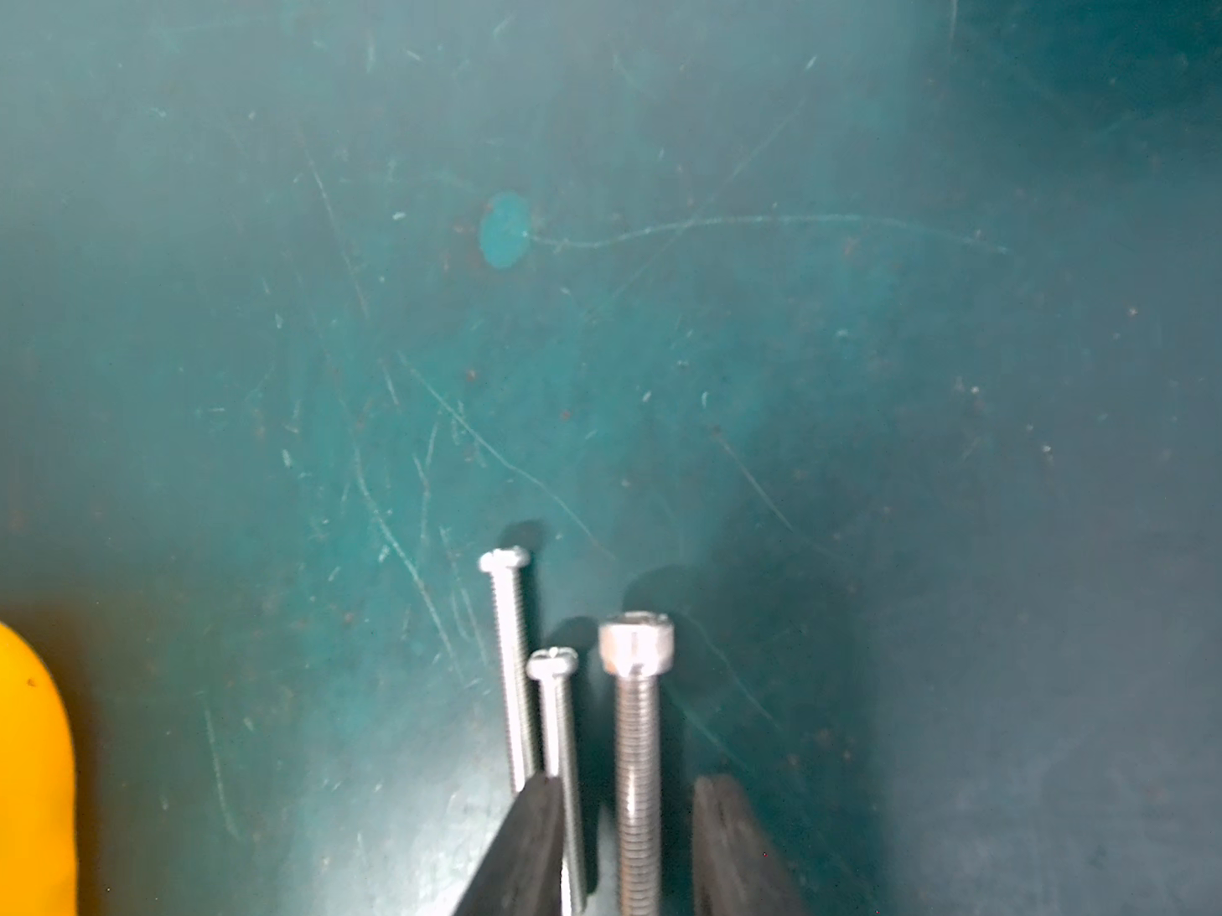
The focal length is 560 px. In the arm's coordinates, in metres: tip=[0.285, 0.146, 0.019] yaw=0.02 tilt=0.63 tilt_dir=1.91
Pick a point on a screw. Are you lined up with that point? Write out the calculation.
Screw: at (634, 637)
Going straight down, the gripper lands at: (608, 812)
Error right in the image ≈ 0.006 m
Error up in the image ≈ 0.029 m
Image right, in the arm's axes = (cos(yaw), sin(yaw)) = (cos(0.02), sin(0.02)) = (1.000, 0.020)
Image up, in the arm's axes = (-sin(yaw), cos(yaw)) = (-0.020, 1.000)
Move = error right · image right + error up · image up = 0.006 · (1.000, 0.020) + 0.029 · (-0.020, 1.000) = (0.005, 0.029) m
Goal = tip + move = (0.285, 0.146) + (0.005, 0.029) = (0.290, 0.175) m
Distance to move = √(0.005² + 0.029²) = 0.029 m
Lined up (within 0.02 m)? 0.029 ≥ 0.02, so no
